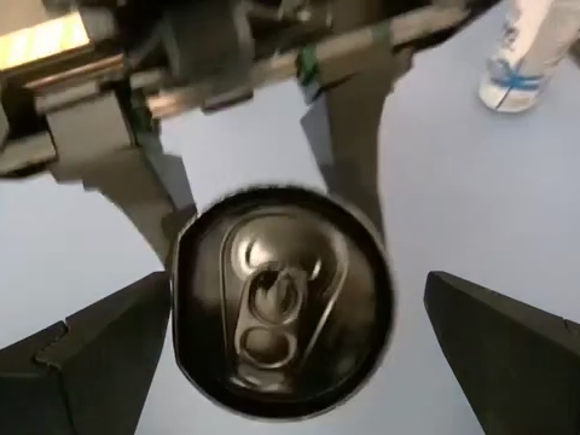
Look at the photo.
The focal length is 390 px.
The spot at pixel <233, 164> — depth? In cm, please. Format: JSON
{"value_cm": 44.3}
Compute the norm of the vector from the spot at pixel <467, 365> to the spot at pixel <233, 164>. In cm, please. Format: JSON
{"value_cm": 37.9}
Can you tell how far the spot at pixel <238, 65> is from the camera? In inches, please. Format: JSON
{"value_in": 5.4}
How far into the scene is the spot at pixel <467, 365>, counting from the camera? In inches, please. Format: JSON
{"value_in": 3.6}
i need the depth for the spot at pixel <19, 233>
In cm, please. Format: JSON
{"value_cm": 43.0}
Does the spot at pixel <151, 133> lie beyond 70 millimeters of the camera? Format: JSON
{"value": true}
